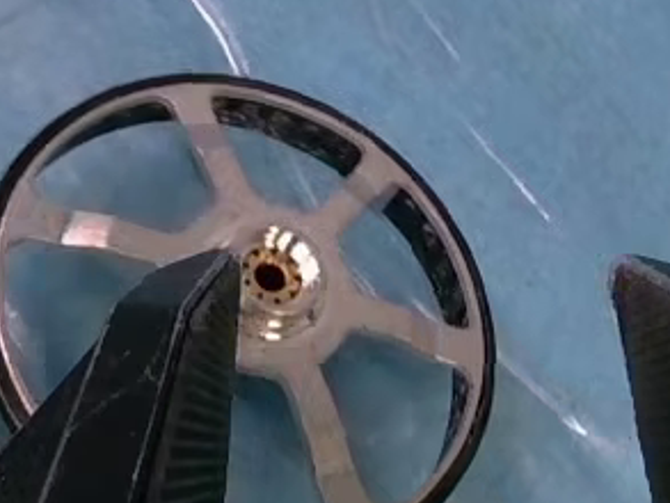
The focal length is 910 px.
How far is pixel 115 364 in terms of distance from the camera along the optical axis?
78mm

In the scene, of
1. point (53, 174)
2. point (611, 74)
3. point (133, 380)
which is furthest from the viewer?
point (611, 74)

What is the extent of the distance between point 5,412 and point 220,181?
4.6 centimetres

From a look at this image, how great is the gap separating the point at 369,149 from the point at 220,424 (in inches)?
3.13

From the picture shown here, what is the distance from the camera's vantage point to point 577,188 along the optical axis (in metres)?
0.187

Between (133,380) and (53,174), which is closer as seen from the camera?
(133,380)

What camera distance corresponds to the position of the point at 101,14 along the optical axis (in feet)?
0.581

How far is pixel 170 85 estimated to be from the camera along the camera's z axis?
156mm

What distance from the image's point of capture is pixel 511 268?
0.174m

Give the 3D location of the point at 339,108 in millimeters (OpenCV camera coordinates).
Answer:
(1, -29, 180)

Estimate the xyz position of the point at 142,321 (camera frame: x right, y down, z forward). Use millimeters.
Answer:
(-18, 6, 83)

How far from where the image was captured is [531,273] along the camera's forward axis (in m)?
0.175

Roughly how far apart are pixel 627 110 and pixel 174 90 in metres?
0.100

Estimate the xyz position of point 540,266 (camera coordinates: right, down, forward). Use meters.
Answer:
(0.040, 0.003, 0.177)

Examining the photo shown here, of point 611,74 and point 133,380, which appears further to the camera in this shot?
point 611,74

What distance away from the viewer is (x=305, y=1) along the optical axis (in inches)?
7.40

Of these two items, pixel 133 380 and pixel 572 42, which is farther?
pixel 572 42

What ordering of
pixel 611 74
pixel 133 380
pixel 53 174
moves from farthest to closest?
pixel 611 74
pixel 53 174
pixel 133 380

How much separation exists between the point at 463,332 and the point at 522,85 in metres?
0.070

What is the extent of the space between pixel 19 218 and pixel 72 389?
0.062 meters

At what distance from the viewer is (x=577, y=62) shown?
197 mm

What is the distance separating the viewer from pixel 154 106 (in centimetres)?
14.1
